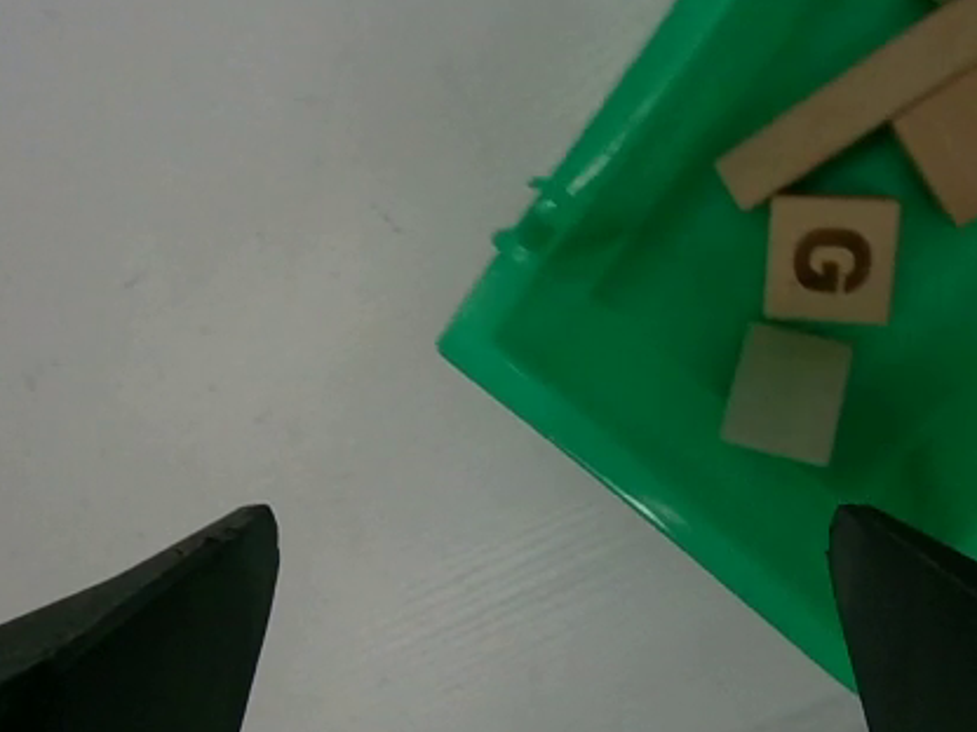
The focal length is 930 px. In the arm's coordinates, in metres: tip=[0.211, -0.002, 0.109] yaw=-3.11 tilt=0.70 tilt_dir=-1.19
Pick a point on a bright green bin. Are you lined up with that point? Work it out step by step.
Bright green bin: at (595, 322)
Going straight down, the gripper lands at: (633, 423)
Error right in the picture ~ -0.025 m
Error up in the picture ~ 0.013 m
Picture right, in the arm's axes = (cos(yaw), sin(yaw)) = (cos(-3.11), sin(-3.11)) = (-1.000, -0.032)
Picture up, in the arm's axes = (-sin(yaw), cos(yaw)) = (0.032, -1.000)
Move = error right * picture right + error up * picture up = -0.025 * (-1.000, -0.032) + 0.013 * (0.032, -1.000) = (0.025, -0.012) m
Target = tip + move = (0.211, -0.002) + (0.025, -0.012) = (0.236, -0.014) m
Distance to move = sqrt(0.025**2 + (-0.012)**2) = 0.028 m
Lined up (within 0.02 m)? 0.028 >= 0.02, so no
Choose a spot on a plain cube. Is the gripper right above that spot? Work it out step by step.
Plain cube: at (785, 390)
Going straight down, the gripper lands at: (633, 423)
Error right in the picture ~ 0.029 m
Error up in the picture ~ -0.002 m
Picture right, in the arm's axes = (cos(yaw), sin(yaw)) = (cos(-3.11), sin(-3.11)) = (-1.000, -0.032)
Picture up, in the arm's axes = (-sin(yaw), cos(yaw)) = (0.032, -1.000)
Move = error right * picture right + error up * picture up = 0.029 * (-1.000, -0.032) + (-0.002) * (0.032, -1.000) = (-0.029, 0.001) m
Target = tip + move = (0.211, -0.002) + (-0.029, 0.001) = (0.182, -0.001) m
Distance to move = sqrt((-0.029)**2 + 0.001**2) = 0.029 m
Lined up (within 0.02 m)? 0.029 >= 0.02, so no
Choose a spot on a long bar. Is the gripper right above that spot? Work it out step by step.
Long bar: at (905, 66)
Going straight down, the gripper lands at: (633, 423)
Error right in the picture ~ 0.052 m
Error up in the picture ~ 0.077 m
Picture right, in the arm's axes = (cos(yaw), sin(yaw)) = (cos(-3.11), sin(-3.11)) = (-1.000, -0.032)
Picture up, in the arm's axes = (-sin(yaw), cos(yaw)) = (0.032, -1.000)
Move = error right * picture right + error up * picture up = 0.052 * (-1.000, -0.032) + 0.077 * (0.032, -1.000) = (-0.050, -0.079) m
Target = tip + move = (0.211, -0.002) + (-0.050, -0.079) = (0.161, -0.081) m
Distance to move = sqrt((-0.050)**2 + (-0.079)**2) = 0.093 m
Lined up (within 0.02 m)? 0.093 >= 0.02, so no
